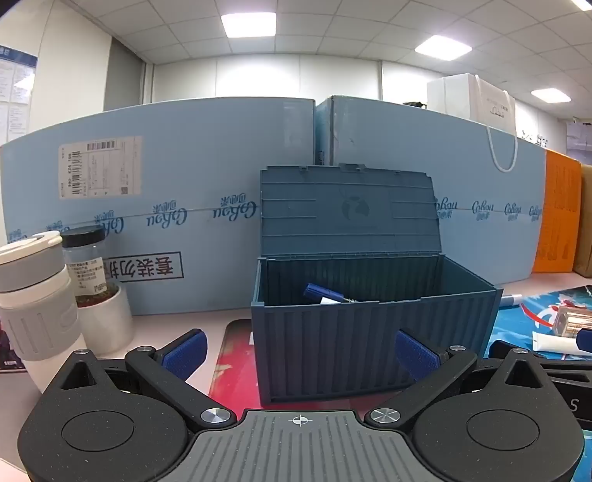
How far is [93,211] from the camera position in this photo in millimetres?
304

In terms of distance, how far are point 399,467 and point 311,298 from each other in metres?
0.239

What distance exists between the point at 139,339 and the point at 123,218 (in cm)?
15.0

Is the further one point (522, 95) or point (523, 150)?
point (522, 95)

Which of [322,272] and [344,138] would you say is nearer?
[322,272]

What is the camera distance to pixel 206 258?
13.95 inches

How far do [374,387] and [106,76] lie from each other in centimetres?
355.8

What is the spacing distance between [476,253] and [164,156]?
47.5cm

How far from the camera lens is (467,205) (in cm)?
37.8

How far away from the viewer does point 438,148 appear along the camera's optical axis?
1.149ft

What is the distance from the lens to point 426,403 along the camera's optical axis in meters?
0.061

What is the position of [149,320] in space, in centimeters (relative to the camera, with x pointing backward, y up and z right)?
(-33.9, -10.2, -19.5)

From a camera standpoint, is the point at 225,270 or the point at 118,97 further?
the point at 118,97

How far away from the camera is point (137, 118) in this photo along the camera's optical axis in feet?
0.954

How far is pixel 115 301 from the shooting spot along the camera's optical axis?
27.3 cm

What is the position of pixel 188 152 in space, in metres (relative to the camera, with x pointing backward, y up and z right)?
(-0.317, 0.107, -0.128)

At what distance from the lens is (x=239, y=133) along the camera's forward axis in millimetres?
325
